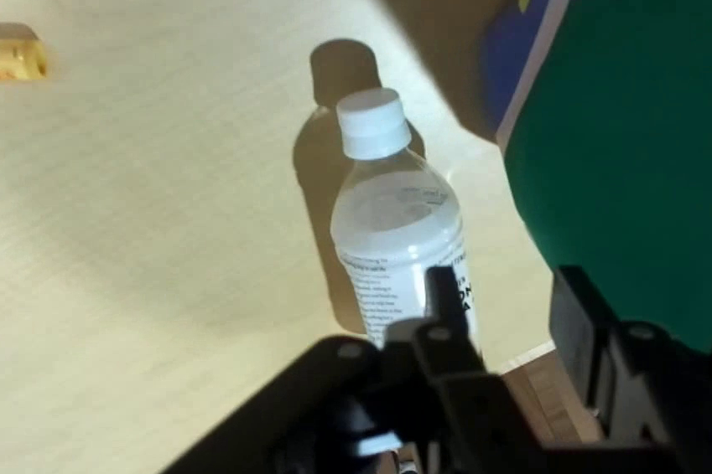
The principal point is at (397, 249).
[request] Along the camera axes (x right, y down, z forward), how far is the bottle from the camera in each direction? Give signed values in centimetres.
[reply] -0.1, -1.3, 26.4
